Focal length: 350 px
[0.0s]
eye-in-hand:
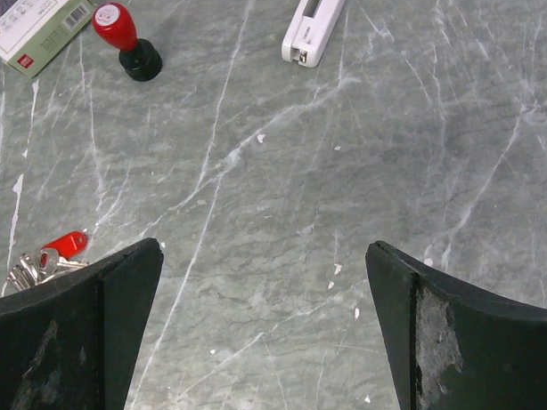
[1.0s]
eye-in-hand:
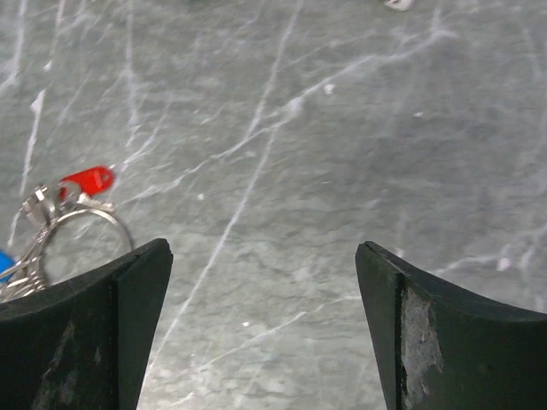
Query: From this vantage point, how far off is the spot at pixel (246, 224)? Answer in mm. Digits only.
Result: 285
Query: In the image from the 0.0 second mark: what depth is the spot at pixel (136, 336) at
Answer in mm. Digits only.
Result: 125
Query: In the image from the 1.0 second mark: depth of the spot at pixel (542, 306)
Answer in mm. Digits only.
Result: 256
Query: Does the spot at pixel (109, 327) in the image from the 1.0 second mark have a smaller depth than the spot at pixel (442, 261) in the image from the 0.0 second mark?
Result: Yes.
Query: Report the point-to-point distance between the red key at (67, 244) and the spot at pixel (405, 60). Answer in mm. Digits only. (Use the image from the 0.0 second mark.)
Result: 388
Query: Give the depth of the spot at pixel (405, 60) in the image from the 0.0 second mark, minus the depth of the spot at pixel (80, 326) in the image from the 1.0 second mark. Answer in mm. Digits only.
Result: 274
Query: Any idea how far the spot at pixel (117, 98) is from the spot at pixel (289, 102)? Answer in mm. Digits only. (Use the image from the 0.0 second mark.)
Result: 189
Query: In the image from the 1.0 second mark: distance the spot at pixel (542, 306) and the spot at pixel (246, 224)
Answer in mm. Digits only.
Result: 231
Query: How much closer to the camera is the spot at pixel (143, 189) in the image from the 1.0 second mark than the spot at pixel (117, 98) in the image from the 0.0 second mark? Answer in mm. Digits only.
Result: 87
